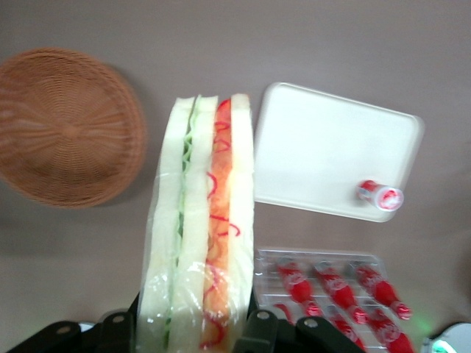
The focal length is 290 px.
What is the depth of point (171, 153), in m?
0.162
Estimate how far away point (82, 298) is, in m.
0.660
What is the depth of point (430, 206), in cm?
72.2
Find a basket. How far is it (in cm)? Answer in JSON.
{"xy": [72, 125], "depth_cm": 56.0}
